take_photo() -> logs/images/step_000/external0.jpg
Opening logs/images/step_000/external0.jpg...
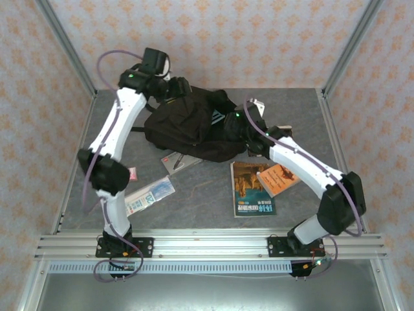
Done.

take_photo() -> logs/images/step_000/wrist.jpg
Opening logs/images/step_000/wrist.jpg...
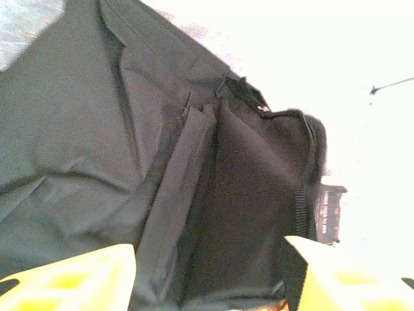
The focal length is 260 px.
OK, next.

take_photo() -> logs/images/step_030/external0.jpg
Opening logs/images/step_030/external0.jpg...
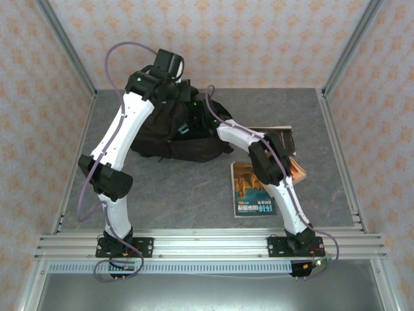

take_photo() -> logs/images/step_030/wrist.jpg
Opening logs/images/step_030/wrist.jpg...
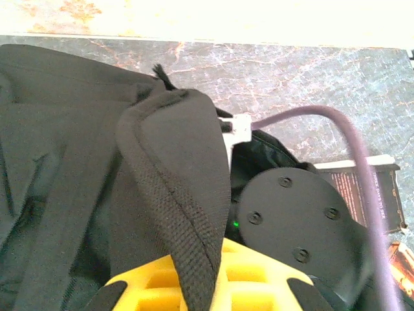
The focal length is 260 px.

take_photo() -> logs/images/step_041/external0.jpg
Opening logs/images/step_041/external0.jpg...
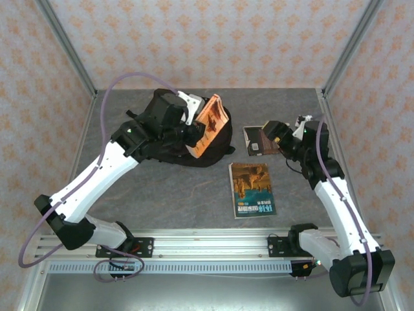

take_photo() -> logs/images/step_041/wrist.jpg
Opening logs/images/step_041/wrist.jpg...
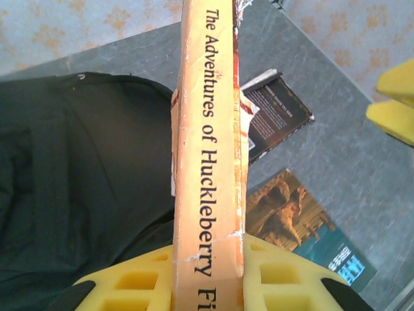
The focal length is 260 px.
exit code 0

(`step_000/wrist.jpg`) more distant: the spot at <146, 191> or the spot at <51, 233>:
The spot at <146, 191>
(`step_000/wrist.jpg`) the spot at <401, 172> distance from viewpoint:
0.66 meters
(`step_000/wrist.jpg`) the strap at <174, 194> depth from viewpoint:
0.26 meters
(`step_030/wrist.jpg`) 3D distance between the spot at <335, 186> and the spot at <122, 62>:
0.43 meters
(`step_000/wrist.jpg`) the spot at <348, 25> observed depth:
0.46 meters
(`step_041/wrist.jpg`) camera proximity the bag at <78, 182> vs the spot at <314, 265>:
The spot at <314, 265>
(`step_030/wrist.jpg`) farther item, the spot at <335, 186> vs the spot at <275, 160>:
The spot at <335, 186>
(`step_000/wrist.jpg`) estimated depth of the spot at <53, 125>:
0.22 meters
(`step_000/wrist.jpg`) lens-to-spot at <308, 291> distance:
0.07 meters
